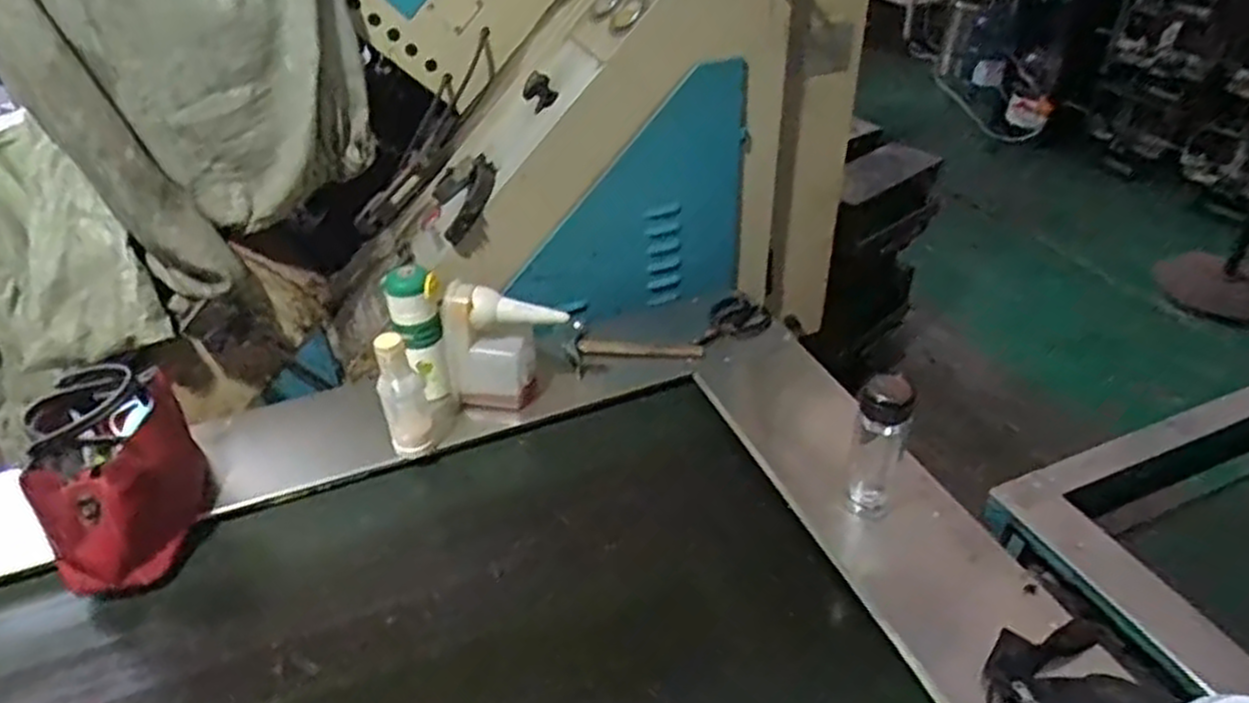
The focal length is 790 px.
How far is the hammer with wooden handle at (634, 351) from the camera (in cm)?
135.7
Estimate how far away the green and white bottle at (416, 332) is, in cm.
122.3
